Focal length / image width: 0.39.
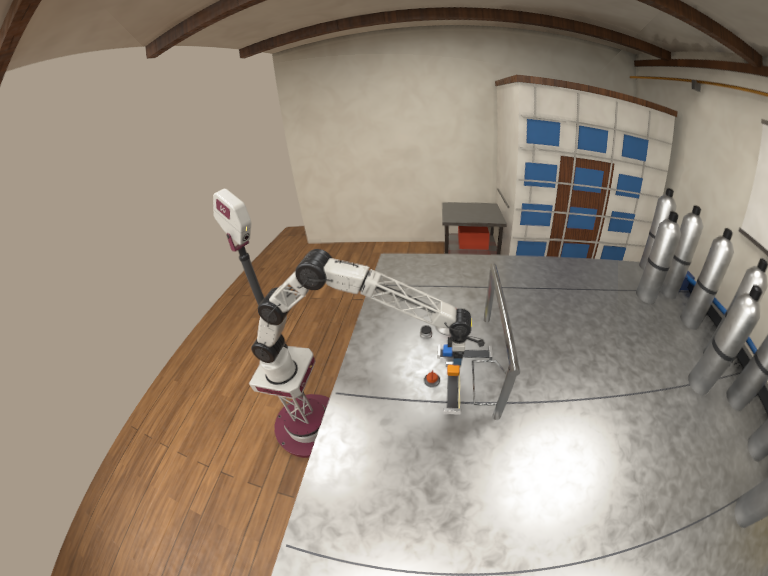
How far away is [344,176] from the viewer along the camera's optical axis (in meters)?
3.990

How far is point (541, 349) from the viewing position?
1.424 meters

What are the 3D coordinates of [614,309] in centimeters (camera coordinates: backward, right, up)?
(-157.2, 153.7, -14.3)

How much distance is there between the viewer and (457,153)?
353.8 cm

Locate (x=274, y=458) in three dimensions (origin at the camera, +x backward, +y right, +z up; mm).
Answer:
(-1860, -812, -1265)

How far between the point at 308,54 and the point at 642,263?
14.564 feet

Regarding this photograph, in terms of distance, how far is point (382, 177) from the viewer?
3.916 m

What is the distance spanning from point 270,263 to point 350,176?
177.5 cm

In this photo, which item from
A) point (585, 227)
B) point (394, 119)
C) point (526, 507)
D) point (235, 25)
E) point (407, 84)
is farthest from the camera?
point (394, 119)

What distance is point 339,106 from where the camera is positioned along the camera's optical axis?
3398 mm

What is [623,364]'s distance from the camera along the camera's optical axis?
4.011 ft

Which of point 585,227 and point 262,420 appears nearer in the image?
point 262,420

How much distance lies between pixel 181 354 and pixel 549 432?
352.5 cm

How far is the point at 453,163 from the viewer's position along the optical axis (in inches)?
142.86

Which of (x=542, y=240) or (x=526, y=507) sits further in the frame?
(x=542, y=240)

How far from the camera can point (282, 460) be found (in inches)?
72.77

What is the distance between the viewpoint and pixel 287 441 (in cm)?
193.8

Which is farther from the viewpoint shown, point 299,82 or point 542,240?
point 299,82

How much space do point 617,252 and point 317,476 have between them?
3.663m

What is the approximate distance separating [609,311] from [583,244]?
1.577 metres

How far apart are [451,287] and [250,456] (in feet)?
6.422

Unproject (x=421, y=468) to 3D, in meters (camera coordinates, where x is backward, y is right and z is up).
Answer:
(-1.012, 0.146, -0.705)

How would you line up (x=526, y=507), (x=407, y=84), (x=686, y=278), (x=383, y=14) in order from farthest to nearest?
(x=407, y=84)
(x=383, y=14)
(x=686, y=278)
(x=526, y=507)
